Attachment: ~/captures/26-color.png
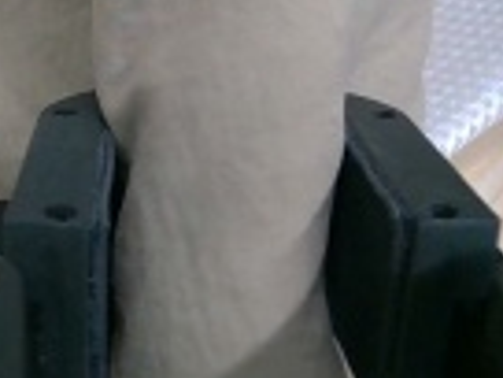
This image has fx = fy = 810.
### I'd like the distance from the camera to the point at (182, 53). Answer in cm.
8.6cm.

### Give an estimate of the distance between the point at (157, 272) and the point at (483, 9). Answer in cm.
15.5cm.

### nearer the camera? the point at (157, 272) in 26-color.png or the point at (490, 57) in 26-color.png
The point at (157, 272) in 26-color.png.

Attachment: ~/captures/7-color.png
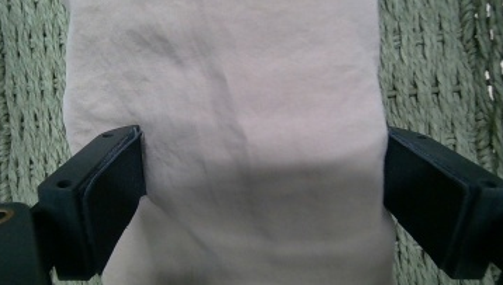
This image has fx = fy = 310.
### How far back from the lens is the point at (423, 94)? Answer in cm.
15.4cm.

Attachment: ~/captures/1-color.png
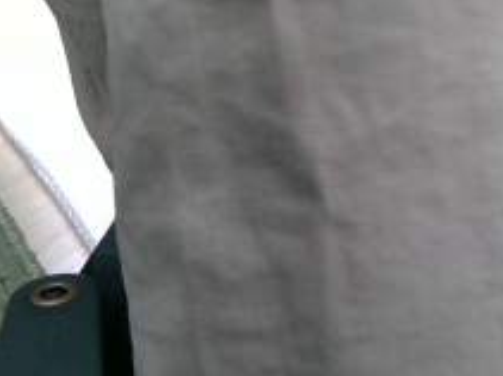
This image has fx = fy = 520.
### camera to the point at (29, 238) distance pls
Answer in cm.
33.1cm.

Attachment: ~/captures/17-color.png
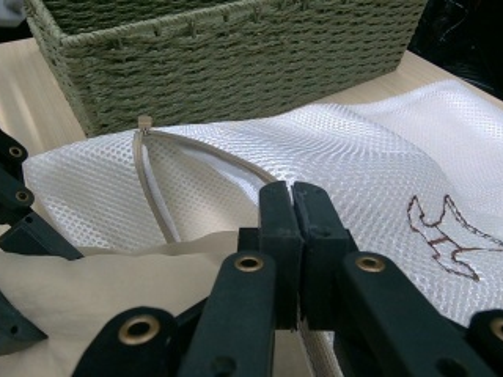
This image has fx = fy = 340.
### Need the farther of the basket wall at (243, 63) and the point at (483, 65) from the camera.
The point at (483, 65).

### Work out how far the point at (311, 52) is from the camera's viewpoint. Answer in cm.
32.6cm.

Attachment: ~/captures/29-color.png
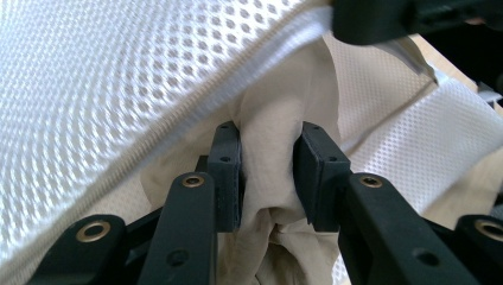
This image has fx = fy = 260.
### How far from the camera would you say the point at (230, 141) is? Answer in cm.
9.4cm.

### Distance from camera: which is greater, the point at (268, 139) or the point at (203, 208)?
The point at (268, 139).

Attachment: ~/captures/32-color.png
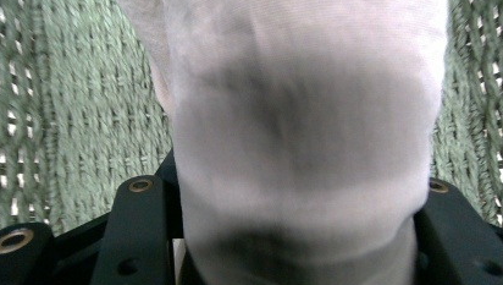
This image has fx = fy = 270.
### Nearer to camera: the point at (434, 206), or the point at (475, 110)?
The point at (434, 206).

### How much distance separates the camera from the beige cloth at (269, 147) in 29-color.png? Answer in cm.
9.0cm.

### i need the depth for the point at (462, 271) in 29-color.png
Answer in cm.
4.6cm.

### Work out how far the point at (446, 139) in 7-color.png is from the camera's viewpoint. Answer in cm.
15.3cm.

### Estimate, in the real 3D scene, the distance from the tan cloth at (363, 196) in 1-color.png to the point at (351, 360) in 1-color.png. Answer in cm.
1.8cm.

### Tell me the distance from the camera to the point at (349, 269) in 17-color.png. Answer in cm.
6.9cm.

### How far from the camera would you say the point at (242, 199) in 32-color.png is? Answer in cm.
6.0cm.

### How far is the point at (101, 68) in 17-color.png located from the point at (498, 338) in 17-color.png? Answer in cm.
24.1cm.

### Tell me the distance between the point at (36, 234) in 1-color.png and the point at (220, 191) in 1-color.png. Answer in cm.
30.7cm.

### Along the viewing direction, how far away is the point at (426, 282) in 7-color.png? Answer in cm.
15.1cm.

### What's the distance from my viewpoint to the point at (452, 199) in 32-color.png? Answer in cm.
7.2cm.

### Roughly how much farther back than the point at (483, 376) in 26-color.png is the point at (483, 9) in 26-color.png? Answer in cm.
13.4cm.

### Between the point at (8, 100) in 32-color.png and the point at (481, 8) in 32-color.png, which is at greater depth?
The point at (481, 8) in 32-color.png.

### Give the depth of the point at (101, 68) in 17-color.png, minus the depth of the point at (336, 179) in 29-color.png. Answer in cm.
14.5cm.

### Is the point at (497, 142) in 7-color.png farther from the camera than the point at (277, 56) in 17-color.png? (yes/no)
No.

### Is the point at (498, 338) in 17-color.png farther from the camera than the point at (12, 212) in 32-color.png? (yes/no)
No.

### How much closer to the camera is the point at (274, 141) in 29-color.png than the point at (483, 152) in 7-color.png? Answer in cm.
5.9cm.

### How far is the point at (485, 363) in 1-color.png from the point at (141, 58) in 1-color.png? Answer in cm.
5.1cm.

